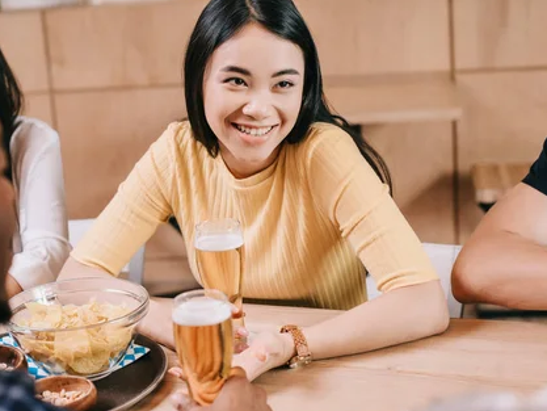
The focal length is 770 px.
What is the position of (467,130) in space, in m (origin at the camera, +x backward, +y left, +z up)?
(-3.34, -0.84, 0.32)

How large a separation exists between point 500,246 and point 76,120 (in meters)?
2.49

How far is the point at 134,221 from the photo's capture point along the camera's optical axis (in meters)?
1.84

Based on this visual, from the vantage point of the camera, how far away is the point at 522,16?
320cm

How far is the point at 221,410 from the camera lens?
1.03 metres

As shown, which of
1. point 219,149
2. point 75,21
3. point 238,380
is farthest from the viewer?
point 75,21

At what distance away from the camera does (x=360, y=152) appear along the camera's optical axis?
1.79 metres

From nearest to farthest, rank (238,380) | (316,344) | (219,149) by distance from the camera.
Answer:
1. (238,380)
2. (316,344)
3. (219,149)

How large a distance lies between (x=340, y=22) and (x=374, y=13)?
149mm

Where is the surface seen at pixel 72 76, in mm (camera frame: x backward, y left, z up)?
(-3563, 940, 602)

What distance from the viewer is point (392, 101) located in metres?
3.10

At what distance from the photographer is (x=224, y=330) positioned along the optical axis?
3.41 ft

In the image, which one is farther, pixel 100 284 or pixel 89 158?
pixel 89 158

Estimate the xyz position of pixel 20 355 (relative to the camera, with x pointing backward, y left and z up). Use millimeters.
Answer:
(-1263, 422, -249)

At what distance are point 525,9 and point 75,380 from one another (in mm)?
2664

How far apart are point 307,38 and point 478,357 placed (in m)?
0.84

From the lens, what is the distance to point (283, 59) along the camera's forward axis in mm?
1699

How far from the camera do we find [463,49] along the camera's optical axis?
326 centimetres

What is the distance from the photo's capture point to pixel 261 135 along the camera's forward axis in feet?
5.69

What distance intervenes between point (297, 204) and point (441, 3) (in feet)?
5.80

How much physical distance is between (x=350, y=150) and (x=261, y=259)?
0.35 m

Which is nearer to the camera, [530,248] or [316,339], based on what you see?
[316,339]

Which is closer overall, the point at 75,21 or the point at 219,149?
the point at 219,149
